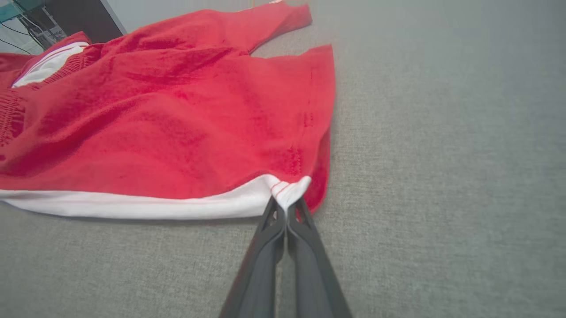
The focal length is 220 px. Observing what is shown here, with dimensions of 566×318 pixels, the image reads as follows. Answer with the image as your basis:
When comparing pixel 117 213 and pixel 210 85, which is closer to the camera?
pixel 117 213

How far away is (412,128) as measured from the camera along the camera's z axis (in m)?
0.13

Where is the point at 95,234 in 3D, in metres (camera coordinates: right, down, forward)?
(-0.117, 0.036, 0.134)

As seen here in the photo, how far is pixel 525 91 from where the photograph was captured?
0.13 m

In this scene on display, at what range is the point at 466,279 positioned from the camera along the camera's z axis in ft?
0.28

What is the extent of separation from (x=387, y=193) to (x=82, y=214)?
0.19 meters

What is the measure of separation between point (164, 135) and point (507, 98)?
223 millimetres

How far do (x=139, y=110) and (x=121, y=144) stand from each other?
3.1 centimetres

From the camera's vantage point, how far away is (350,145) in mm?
128

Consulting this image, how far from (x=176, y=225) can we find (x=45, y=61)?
44.5 centimetres

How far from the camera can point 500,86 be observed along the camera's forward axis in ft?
0.43

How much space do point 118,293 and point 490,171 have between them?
0.20 m

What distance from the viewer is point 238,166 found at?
5.04 inches

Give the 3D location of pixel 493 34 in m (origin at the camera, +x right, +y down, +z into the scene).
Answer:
(0.174, -0.117, 0.170)

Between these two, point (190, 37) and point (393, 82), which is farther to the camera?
point (190, 37)

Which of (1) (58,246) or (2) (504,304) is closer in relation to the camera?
(2) (504,304)

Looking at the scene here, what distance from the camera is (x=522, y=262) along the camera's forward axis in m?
0.08

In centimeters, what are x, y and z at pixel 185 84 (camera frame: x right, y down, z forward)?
(-8.8, -8.4, 19.9)

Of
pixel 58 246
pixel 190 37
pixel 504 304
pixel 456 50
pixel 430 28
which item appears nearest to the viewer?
pixel 504 304

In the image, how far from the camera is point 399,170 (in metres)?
0.11

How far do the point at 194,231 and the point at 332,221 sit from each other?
74mm

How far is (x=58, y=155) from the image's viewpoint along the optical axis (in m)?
0.17

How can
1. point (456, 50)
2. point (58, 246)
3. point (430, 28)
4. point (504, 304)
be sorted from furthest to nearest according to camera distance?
1. point (430, 28)
2. point (456, 50)
3. point (58, 246)
4. point (504, 304)
